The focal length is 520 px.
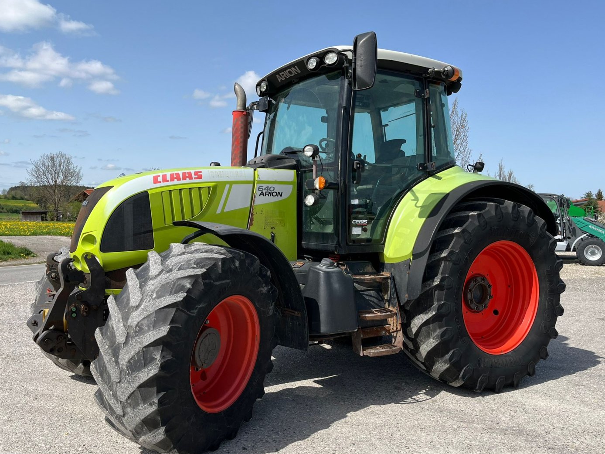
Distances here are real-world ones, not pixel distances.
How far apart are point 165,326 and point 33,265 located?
14.9 meters

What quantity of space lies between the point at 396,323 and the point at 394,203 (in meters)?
1.03

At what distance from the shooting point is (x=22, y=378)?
174 inches

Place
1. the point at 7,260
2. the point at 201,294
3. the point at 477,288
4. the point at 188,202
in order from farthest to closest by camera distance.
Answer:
the point at 7,260 → the point at 477,288 → the point at 188,202 → the point at 201,294

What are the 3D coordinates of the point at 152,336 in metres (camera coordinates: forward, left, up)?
(2.68, 0.78, -0.57)

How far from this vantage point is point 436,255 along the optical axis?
13.1ft

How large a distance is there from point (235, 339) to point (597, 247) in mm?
16122

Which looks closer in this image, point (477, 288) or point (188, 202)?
point (188, 202)

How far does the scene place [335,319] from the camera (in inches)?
143

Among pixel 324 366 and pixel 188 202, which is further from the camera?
pixel 324 366

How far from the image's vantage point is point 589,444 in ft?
10.4

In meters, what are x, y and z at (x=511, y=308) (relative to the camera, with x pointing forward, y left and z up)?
(4.72, -1.91, -0.74)

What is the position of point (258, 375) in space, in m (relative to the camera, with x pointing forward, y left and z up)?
(3.34, 0.28, -0.96)

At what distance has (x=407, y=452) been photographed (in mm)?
3023

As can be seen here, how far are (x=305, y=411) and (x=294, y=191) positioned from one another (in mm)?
1702

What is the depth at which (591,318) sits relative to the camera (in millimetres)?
7469

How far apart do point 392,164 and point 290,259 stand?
1.19 metres

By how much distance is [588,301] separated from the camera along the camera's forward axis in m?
9.15

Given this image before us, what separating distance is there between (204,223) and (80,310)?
0.93 m

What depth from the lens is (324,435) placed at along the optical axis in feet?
10.7

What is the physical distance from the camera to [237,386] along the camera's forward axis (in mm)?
3308

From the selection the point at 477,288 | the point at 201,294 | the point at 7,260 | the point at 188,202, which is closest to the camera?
the point at 201,294

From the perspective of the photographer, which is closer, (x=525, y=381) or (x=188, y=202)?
(x=188, y=202)
